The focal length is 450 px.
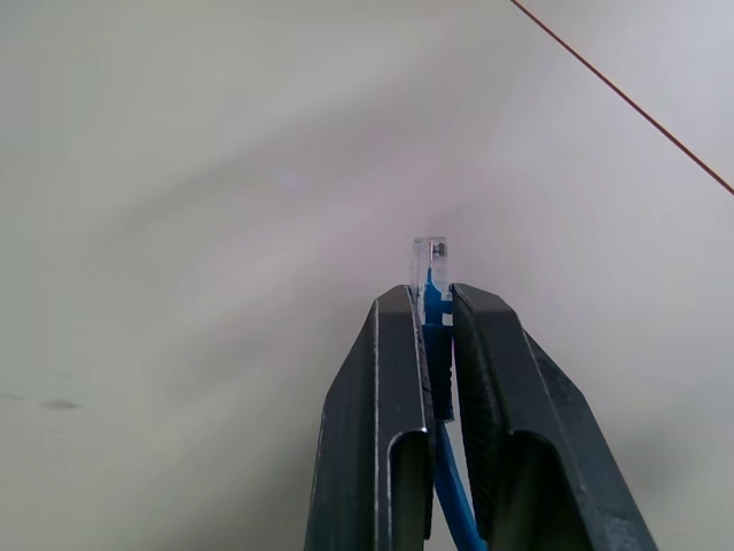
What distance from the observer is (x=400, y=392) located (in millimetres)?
62

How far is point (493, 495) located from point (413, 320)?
28mm

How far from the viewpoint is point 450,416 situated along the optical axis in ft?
0.282

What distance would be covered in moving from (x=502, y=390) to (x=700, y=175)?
0.456 feet

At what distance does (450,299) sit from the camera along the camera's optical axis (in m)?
0.092

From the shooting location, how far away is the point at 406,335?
0.236 ft

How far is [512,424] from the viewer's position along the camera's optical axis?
0.193 ft

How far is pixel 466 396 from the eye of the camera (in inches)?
2.86

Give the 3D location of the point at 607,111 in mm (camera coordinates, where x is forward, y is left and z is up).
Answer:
(161, -88, 58)

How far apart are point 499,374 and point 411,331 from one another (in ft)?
0.050

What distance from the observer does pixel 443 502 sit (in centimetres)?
8.2

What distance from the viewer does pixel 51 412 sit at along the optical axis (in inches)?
4.39

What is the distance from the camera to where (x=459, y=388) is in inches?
3.04

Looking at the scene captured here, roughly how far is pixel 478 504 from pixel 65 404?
0.334ft

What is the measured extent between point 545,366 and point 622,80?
0.482ft

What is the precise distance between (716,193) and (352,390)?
15.2cm

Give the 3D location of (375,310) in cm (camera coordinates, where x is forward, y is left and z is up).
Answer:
(8.0, -0.3, -0.6)

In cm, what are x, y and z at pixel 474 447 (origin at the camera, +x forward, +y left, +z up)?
(6.8, -1.7, -2.6)
